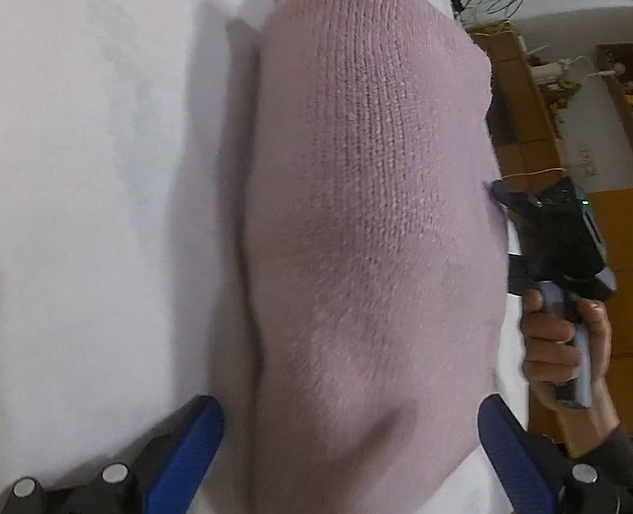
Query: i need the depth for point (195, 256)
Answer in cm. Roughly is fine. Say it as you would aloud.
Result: nine centimetres
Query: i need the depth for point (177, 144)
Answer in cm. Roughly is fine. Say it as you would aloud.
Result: ten centimetres
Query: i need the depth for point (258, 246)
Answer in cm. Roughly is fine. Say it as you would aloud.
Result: eleven centimetres
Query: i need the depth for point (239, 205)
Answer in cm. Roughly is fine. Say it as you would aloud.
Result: eleven centimetres
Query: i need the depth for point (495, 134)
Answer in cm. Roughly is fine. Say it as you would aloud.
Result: one hundred sixty-seven centimetres
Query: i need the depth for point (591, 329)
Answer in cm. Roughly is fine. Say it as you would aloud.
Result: twenty-five centimetres
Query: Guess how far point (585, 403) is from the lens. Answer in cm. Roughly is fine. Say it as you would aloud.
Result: twenty-three centimetres
